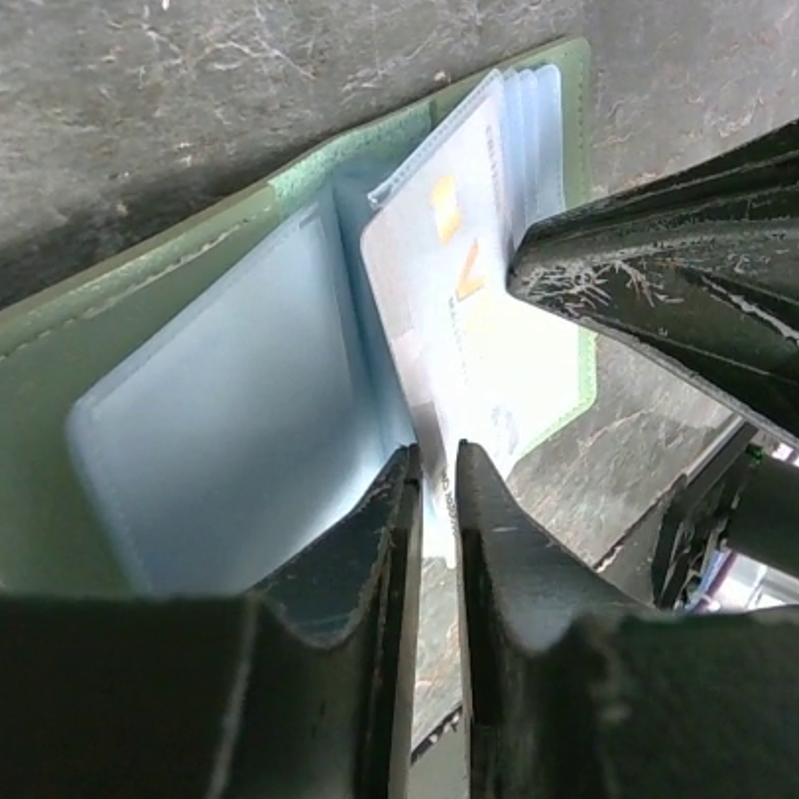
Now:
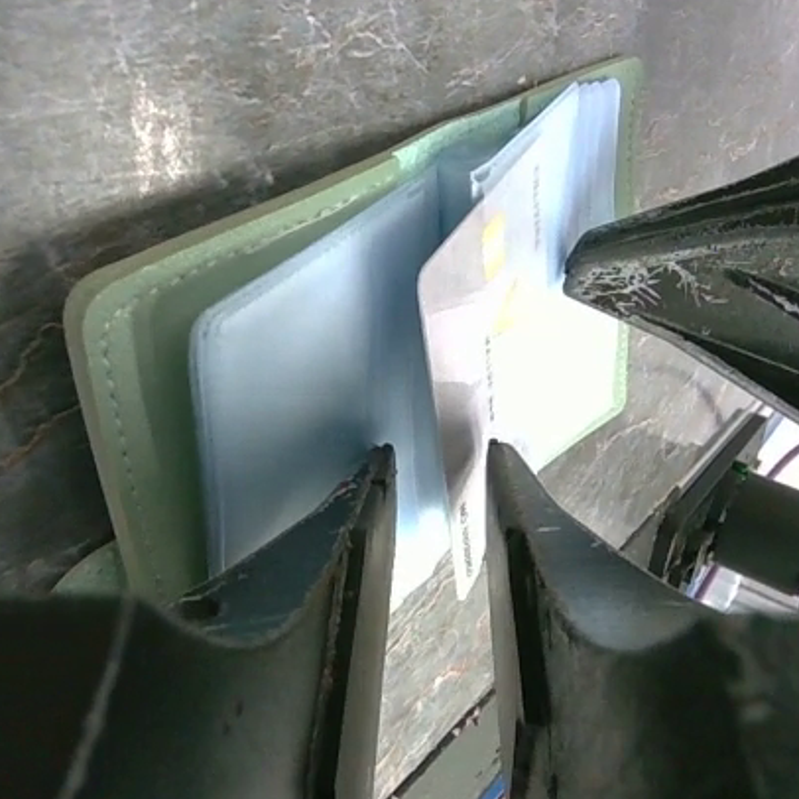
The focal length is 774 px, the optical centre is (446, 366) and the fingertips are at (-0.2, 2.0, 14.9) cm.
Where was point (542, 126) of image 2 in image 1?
[450, 130]
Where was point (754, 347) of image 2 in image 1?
[717, 348]
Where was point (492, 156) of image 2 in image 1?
[394, 170]
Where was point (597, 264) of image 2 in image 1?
[539, 264]
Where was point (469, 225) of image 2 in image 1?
[374, 246]
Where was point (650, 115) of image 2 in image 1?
[612, 98]
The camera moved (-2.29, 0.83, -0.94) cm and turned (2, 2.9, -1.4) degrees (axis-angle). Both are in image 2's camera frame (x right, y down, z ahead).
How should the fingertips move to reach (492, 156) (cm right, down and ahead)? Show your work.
Match in image 1: (394, 170)
Lens distortion: small
Corrected for the turn = (394, 170) rotated by (-2, -2.9, 1.4) degrees = (360, 196)
Parallax in x = 360 - 492 = -132 px
Pixels from centre = 360 - 446 = -86 px
Depth = (focal length * move right - pixels from centre * move ahead) / parallax = (774 * (-2.29) - (-86) * (-0.94)) / (-132) = (-1772.46 - 80.84) / (-132) = -1853.3 / (-132) = 14.0 cm
Right of the camera = (x - centre x) * depth / focal length = (492 - 446) * 14.0 / 774 = 0.8 cm
Down from the camera = (y - centre y) * depth / focal length = (156 - 366) * 14.0 / 774 = -3.8 cm
From the fingertips = (right, down, depth) - fingertips = (0.8, -3.8, 14.0) - (-0.2, 2.0, 14.9) = (1.0, -5.8, -0.9) cm
Would closing now pinch that exact spot? no
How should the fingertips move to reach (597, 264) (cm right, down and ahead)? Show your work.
Match in image 1: (539, 264)
Lens distortion: small
Corrected for the turn = (539, 264) rotated by (-2, -2.9, 1.4) degrees = (501, 294)
Parallax in x = 501 - 597 = -96 px
Pixels from centre = 501 - 446 = 55 px
Depth = (focal length * move right - pixels from centre * move ahead) / parallax = (774 * (-2.29) - 55 * (-0.94)) / (-96) = (-1772.46 - (-51.7)) / (-96) = -1720.76 / (-96) = 17.9 cm
Right of the camera = (x - centre x) * depth / focal length = (597 - 446) * 17.9 / 774 = 3.5 cm
Down from the camera = (y - centre y) * depth / focal length = (264 - 366) * 17.9 / 774 = -2.4 cm
From the fingertips = (right, down, depth) - fingertips = (3.5, -2.4, 17.9) - (-0.2, 2.0, 14.9) = (3.7, -4.4, 3.0) cm
Would closing now pinch that exact spot? no
